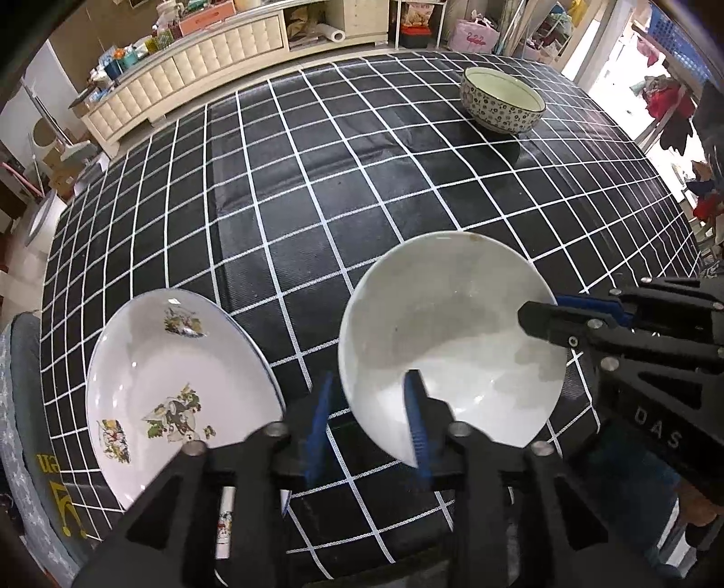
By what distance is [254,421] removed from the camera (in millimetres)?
144

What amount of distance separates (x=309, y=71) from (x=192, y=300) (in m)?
0.38

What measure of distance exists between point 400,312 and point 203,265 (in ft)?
0.56

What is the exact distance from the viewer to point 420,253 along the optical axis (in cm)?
13.3

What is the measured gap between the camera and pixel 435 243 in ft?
0.43

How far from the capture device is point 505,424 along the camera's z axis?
0.404ft

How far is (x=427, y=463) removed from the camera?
68 millimetres

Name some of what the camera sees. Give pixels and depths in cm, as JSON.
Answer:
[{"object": "flowered plates", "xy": [181, 398], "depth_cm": 14.9}]

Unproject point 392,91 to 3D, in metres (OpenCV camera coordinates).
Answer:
(0.033, -0.272, 0.279)

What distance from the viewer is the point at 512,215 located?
0.22 meters

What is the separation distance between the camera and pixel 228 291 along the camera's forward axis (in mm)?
198

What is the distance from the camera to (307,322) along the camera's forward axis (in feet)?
0.63

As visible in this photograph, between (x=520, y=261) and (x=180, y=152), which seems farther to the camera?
(x=180, y=152)

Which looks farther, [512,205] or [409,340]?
[512,205]

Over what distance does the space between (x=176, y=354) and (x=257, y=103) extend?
1.059ft

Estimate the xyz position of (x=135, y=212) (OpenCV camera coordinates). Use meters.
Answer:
(-0.269, -0.107, 0.227)

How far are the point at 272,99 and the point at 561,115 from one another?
1.478ft

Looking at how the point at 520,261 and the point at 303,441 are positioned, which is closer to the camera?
the point at 303,441
